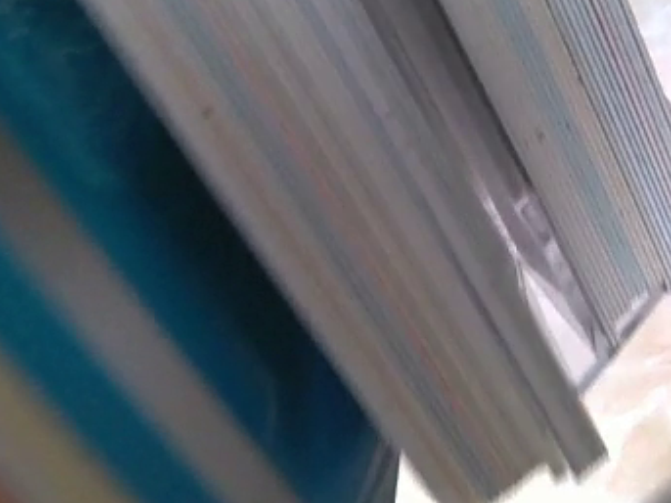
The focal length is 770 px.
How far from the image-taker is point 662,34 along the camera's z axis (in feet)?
0.563

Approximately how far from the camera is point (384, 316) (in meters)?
0.078

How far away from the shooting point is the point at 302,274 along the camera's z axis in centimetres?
7.5

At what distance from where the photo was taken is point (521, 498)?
185 mm

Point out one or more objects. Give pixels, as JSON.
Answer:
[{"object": "credit cards", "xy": [378, 118]}]

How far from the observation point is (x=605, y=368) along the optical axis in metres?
0.186

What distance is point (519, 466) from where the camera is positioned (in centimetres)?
9.0

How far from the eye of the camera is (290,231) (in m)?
0.073

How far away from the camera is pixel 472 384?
0.276 feet
